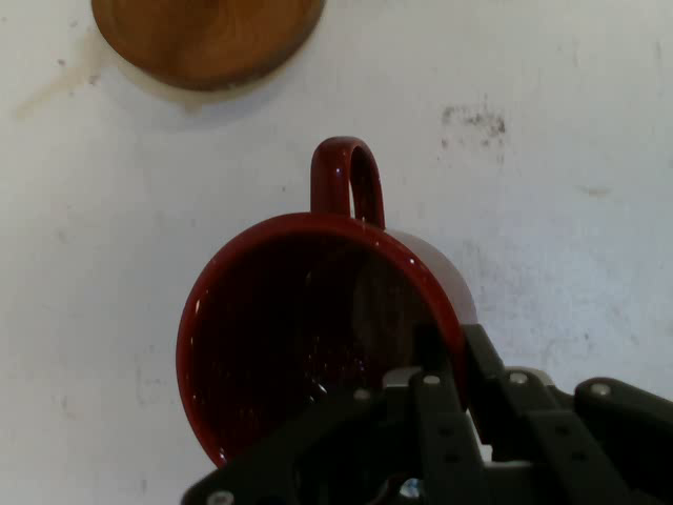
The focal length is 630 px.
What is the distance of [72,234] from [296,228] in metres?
0.240

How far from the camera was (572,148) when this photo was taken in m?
0.333

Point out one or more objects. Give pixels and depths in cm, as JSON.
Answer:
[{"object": "red mug", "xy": [317, 317], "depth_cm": 25.1}]

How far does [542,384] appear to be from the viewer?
13.9 cm

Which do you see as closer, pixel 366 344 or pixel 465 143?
pixel 366 344

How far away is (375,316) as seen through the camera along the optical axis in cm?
24.9

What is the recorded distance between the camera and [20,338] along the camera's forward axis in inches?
14.37

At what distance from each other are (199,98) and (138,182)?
62mm

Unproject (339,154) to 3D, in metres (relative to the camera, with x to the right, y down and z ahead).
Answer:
(0.001, -0.034, 0.218)

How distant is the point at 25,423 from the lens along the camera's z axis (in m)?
0.352

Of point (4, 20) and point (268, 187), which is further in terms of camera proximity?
point (4, 20)

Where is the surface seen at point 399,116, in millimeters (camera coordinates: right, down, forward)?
(35, -76, 356)

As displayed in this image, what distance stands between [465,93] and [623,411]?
253 mm

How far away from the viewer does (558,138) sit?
1.102 feet

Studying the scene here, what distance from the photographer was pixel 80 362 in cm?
35.5

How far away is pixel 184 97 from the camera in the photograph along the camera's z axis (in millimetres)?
385

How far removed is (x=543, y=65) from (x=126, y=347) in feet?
0.900

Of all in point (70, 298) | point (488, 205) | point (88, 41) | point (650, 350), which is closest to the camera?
point (650, 350)
